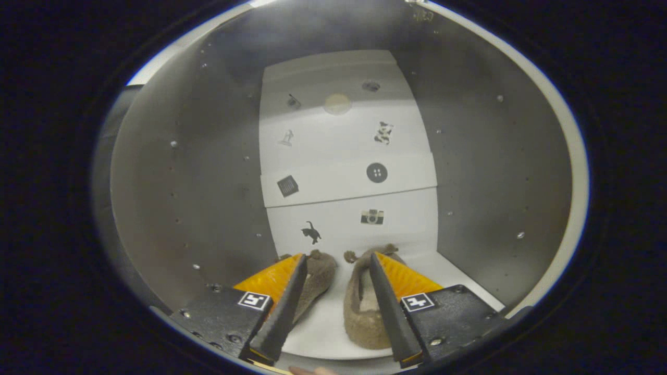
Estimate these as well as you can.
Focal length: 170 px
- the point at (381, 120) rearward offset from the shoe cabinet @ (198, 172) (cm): 14.7
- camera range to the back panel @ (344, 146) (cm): 30.7
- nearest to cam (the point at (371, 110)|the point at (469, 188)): point at (469, 188)
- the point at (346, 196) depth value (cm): 30.7
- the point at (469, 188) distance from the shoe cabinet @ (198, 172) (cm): 35.6
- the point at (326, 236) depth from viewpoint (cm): 31.1
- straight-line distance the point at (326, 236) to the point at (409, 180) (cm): 19.6
